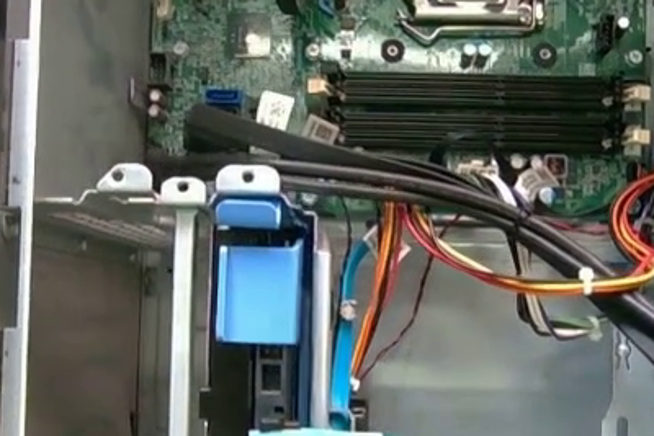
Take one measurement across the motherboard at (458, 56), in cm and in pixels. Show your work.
Physical size ≈ 24.1 cm
Endpoints: (151, 56), (645, 56)
Apparent size = 645 - 151 = 494 px
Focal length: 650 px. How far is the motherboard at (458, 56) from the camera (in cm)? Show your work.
Depth = focal length × physical size / apparent size = 650 × 24.1 / 494 = 31.7 cm
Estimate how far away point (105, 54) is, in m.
0.267
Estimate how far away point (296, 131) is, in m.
0.258
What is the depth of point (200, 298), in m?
0.185
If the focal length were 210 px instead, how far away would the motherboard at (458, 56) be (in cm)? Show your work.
Depth = focal length × physical size / apparent size = 210 × 24.1 / 494 = 10.2 cm
